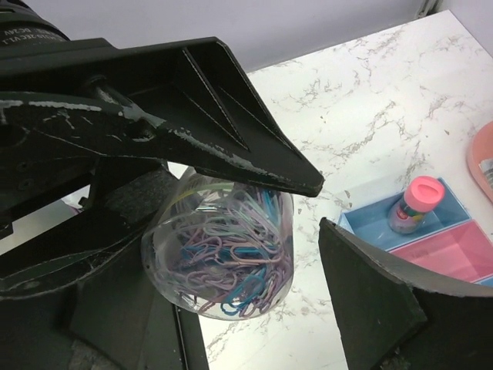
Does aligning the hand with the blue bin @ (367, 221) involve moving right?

Yes.

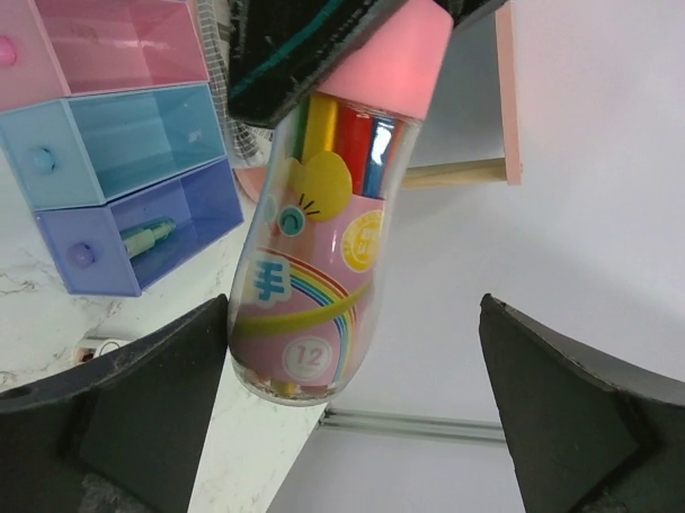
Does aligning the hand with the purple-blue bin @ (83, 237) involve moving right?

No.

